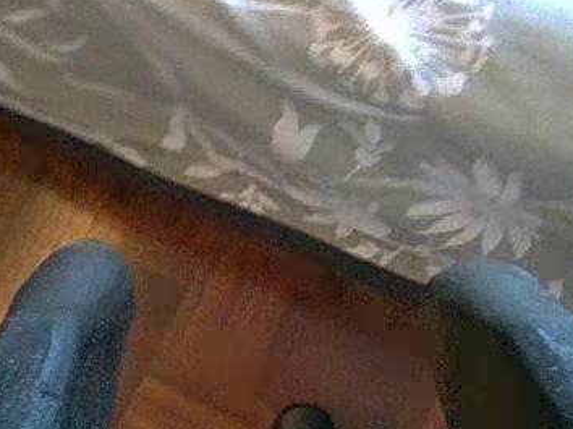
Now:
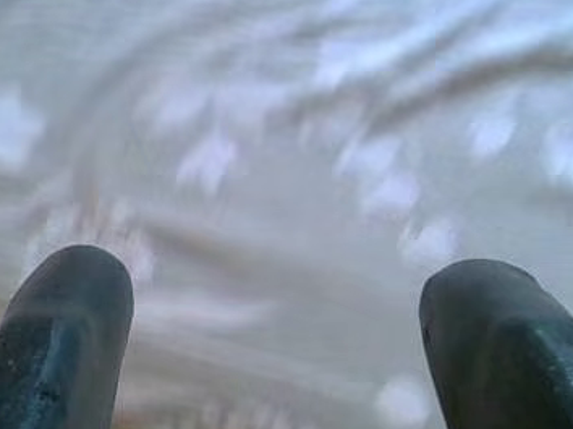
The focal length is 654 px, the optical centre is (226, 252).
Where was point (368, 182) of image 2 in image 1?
out of view
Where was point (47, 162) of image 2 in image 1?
out of view
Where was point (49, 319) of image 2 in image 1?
on the gripper
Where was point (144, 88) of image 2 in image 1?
out of view
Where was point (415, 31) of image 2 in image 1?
out of view
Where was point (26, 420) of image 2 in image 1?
on the gripper
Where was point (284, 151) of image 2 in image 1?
out of view
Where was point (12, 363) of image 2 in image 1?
on the gripper
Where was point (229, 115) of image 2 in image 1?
out of view
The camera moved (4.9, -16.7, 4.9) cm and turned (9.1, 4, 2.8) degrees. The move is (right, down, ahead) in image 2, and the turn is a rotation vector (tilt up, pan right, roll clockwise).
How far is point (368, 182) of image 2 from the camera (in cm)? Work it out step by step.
Same point in image 1: out of view, so can't triangulate
Depth ≈ 30.9 cm
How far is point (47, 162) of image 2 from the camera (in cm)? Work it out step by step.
Same point in image 1: out of view, so can't triangulate
Depth ≈ 31.0 cm
